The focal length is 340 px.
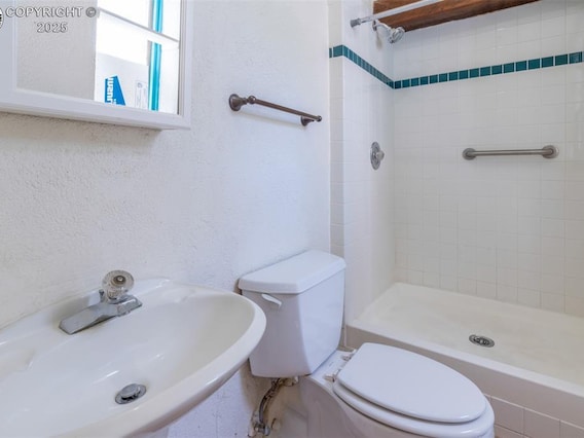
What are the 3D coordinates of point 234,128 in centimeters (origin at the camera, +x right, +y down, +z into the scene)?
(-19, -31, 116)

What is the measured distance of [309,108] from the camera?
5.02 ft

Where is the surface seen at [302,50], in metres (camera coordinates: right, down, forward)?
(0.05, -0.73, 1.48)

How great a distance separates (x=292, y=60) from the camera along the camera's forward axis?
142cm

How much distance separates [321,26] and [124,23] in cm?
106

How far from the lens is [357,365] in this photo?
1.18m

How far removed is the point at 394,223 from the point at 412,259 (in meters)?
0.28

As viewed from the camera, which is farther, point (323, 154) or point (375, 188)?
point (375, 188)

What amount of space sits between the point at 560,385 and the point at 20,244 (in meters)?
1.72

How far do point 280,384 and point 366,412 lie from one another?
1.43 ft

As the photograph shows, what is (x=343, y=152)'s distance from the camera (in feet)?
5.46

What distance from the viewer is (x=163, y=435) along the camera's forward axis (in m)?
0.73

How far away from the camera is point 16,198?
2.25ft

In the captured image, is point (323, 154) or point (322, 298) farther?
point (323, 154)

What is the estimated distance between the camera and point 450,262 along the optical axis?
218 cm

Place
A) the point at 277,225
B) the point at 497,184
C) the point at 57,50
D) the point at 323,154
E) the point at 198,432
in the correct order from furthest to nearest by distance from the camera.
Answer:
the point at 497,184 → the point at 323,154 → the point at 277,225 → the point at 198,432 → the point at 57,50

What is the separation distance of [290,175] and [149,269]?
0.71m

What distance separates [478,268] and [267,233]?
58.9 inches

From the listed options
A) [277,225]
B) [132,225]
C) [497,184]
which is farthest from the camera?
[497,184]

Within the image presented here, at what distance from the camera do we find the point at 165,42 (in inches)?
34.9

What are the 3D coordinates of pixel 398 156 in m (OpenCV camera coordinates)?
(0.73, -0.43, 2.32)

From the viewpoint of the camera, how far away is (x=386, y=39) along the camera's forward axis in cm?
212

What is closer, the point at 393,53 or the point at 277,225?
the point at 277,225
